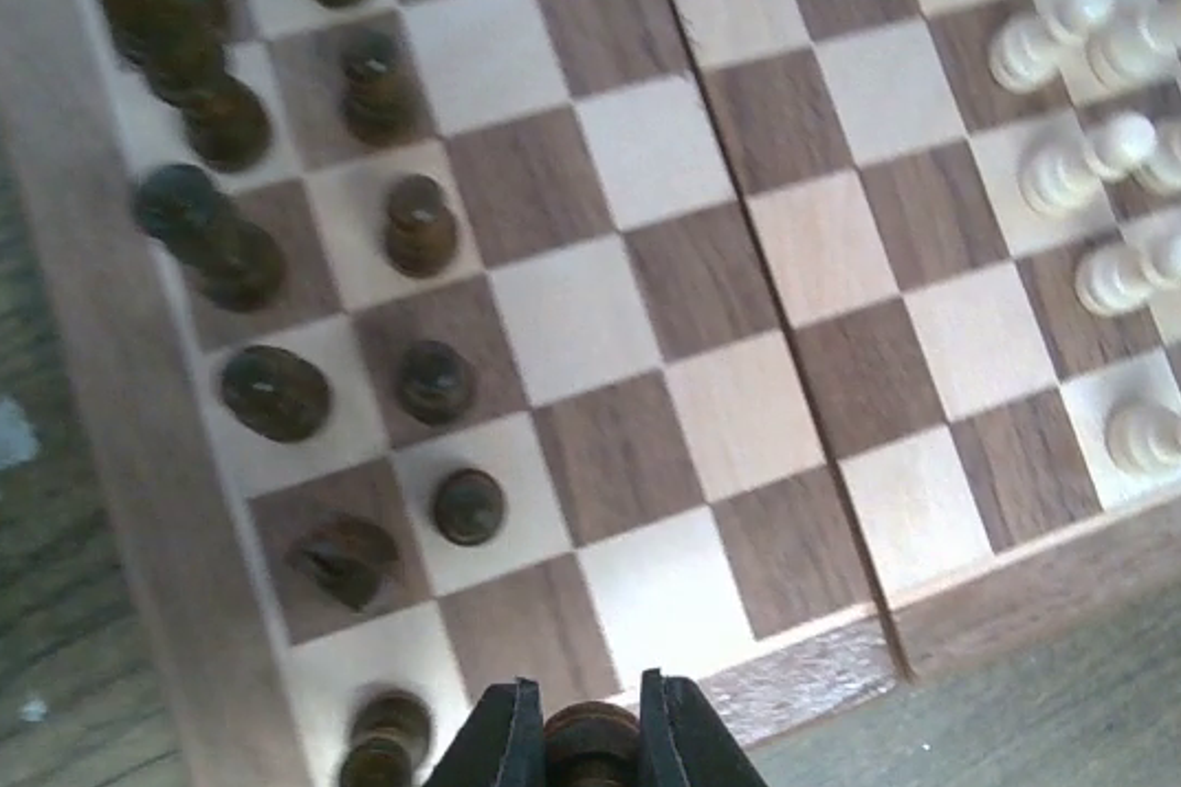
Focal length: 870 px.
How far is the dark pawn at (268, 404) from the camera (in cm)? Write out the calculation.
Actual span ≈ 1.4 cm
Edge pixels: (255, 431), (294, 355)
Span in pixels = sqrt((294 - 255)^2 + (431 - 355)^2) = 85 px
Distance = focal length * actual span / span in pixels = 870 * 1.4 / 85 = 14.3 cm
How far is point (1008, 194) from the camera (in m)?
0.200
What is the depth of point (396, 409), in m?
0.177
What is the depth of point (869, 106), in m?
0.198
